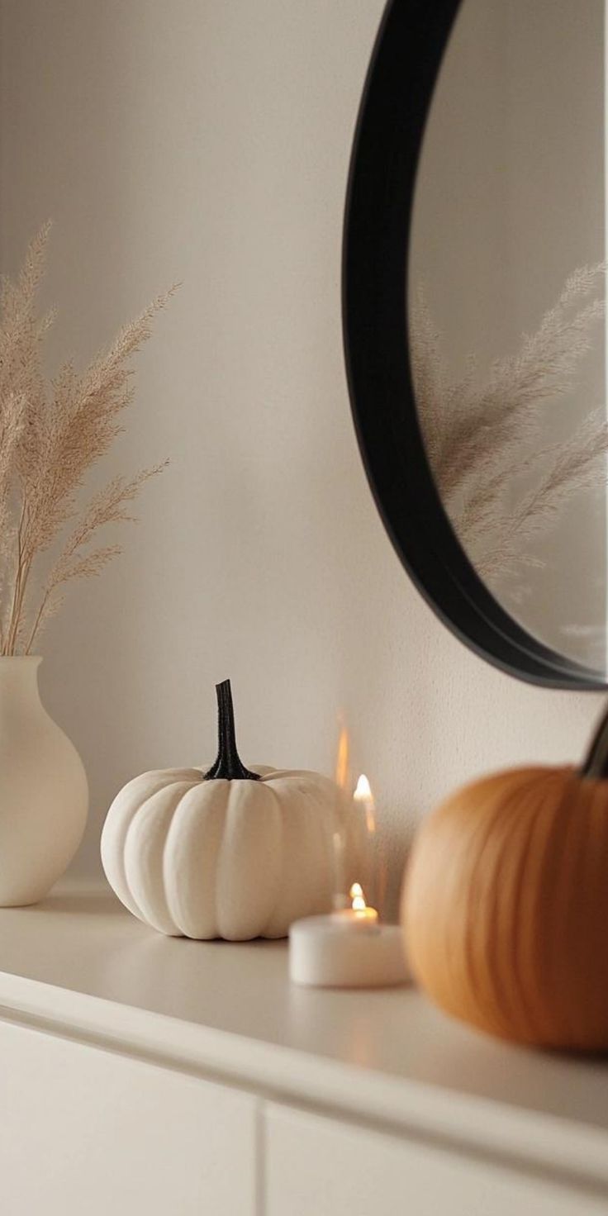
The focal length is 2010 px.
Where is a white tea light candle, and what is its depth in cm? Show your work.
Pixel: (347, 948)
Edge pixels: (290, 947), (402, 950)
Apparent size = √((402 - 290)² + (950 - 947)²) = 112 px
Physical size ≈ 4.6 cm
Depth = focal length × physical size / apparent size = 2010 × 4.6 / 112 = 82.6 cm
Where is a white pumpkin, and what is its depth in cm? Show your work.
Pixel: (223, 844)
Edge pixels: (101, 852), (332, 839)
Apparent size = √((332 - 101)² + (852 - 839)²) = 231 px
Physical size ≈ 10.5 cm
Depth = focal length × physical size / apparent size = 2010 × 10.5 / 231 = 91.4 cm
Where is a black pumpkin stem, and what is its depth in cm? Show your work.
Pixel: (228, 742)
Edge pixels: (223, 680), (231, 780)
Apparent size = √((231 - 223)² + (780 - 680)²) = 100 px
Physical size ≈ 4.7 cm
Depth = focal length × physical size / apparent size = 2010 × 4.7 / 100 = 94.5 cm
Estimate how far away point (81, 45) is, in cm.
117.5
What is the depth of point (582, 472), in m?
0.874
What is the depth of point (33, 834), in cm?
100.8
